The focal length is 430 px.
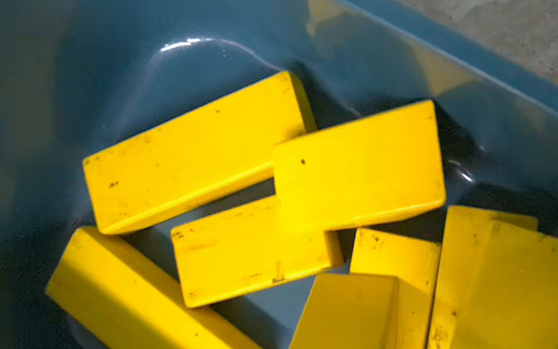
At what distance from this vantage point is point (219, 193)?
0.17 meters

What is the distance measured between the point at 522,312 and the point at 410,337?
35 mm

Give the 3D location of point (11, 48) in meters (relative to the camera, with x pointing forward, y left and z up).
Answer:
(0.176, 0.084, 0.037)

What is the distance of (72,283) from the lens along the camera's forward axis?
0.19 m

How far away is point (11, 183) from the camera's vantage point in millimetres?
191

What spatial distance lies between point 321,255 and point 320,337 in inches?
1.07

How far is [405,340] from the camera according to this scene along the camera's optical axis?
0.13m

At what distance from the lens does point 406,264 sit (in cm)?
13.1

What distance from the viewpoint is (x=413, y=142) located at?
0.415 ft

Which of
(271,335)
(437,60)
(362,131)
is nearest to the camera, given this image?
(437,60)

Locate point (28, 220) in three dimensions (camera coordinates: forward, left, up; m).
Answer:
(0.199, 0.093, -0.019)

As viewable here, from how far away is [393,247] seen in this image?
13.4cm

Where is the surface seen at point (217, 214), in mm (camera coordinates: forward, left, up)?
(164, 19, -14)

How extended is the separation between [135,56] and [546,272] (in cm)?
17.3

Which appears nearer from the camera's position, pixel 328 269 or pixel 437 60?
pixel 437 60

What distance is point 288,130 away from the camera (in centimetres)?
15.4

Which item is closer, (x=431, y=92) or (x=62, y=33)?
(x=431, y=92)

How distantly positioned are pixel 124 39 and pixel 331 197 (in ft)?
0.36

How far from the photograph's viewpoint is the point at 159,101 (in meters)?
0.20

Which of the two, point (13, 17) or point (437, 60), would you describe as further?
point (13, 17)

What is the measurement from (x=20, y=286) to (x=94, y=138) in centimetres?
6.1

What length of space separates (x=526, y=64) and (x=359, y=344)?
107 mm

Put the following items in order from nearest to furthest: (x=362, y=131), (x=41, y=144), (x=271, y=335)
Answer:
(x=362, y=131) < (x=271, y=335) < (x=41, y=144)
